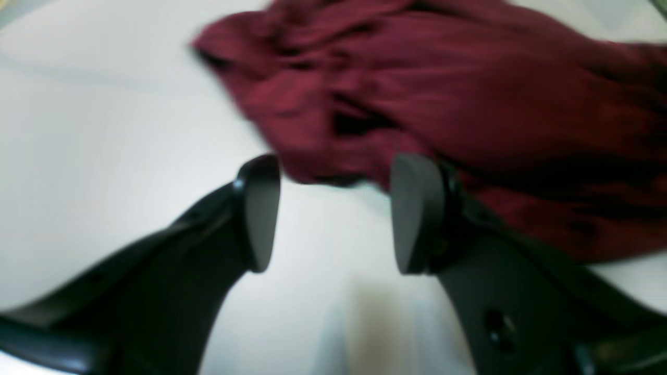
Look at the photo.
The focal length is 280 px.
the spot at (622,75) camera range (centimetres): 23.6
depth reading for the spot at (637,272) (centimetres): 17.0
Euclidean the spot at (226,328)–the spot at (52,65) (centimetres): 32.4
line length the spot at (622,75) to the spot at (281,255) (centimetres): 31.5
